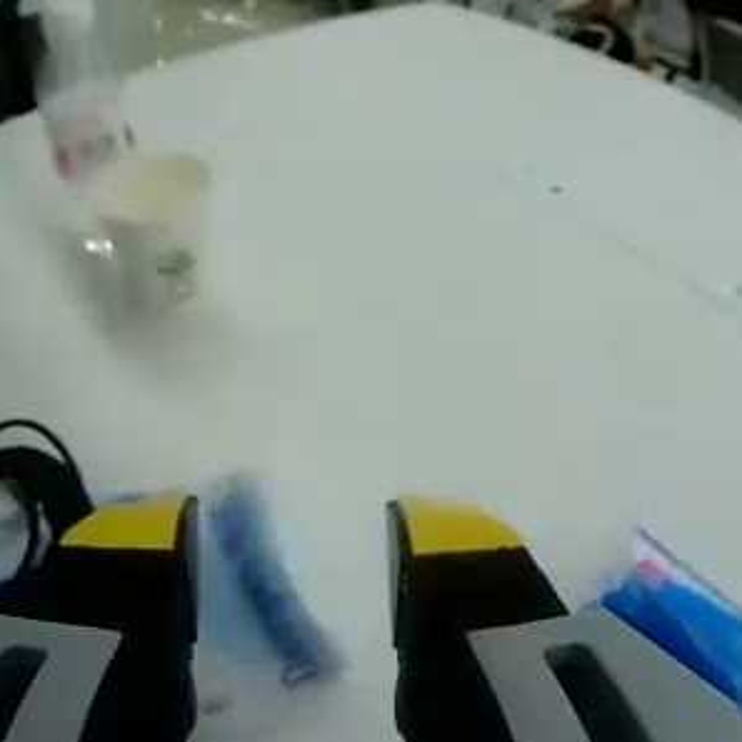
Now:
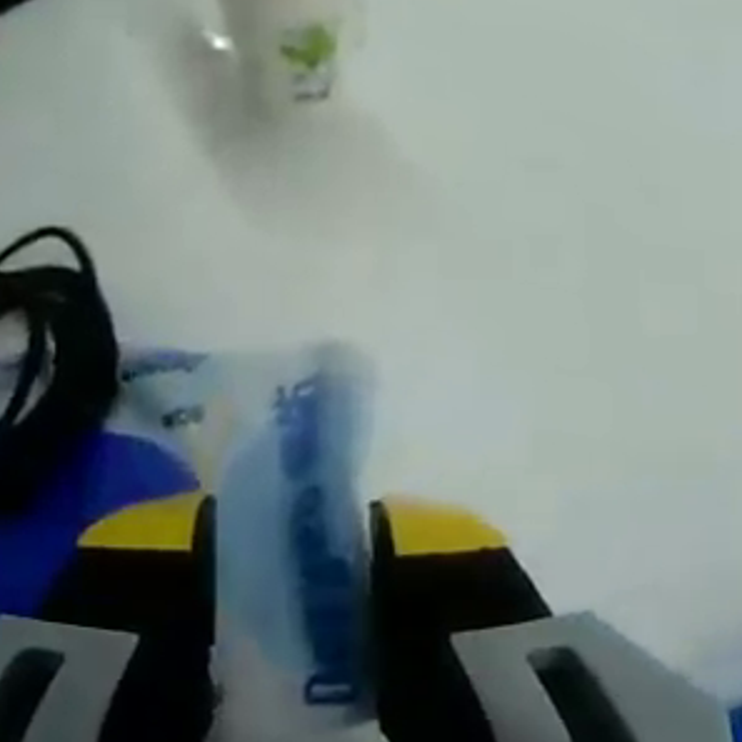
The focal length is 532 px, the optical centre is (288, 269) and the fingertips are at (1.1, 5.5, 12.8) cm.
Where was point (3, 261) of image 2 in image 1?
out of view
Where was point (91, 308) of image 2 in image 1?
[68, 475]
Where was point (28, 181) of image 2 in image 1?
out of view
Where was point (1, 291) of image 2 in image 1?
out of view
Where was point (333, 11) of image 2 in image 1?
[194, 238]
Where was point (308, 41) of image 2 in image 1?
[177, 261]
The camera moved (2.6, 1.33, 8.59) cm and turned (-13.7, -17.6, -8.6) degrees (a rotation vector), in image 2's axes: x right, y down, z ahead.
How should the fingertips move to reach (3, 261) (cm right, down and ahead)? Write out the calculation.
In image 1: out of view, so can't triangulate
Depth ~ 19.6 cm
Right of the camera ~ -11.7 cm
Down from the camera ~ -0.4 cm
Offset = (right, down, depth) - fingertips = (-11.7, -0.4, 19.6) - (1.1, 5.5, 12.8) = (-12.8, -5.9, 6.8) cm
Would closing now pinch that exact spot? no
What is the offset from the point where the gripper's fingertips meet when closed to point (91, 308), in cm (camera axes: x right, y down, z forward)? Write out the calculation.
In image 1: (68, 475)
Lens distortion: too large to triangulate
Depth ~ 17.3 cm
Right of the camera ~ -6.7 cm
Down from the camera ~ 1.3 cm
Offset = (right, down, depth) - fingertips = (-6.7, 1.3, 17.3) - (1.1, 5.5, 12.8) = (-7.8, -4.2, 4.5) cm
Would closing now pinch that exact spot? no
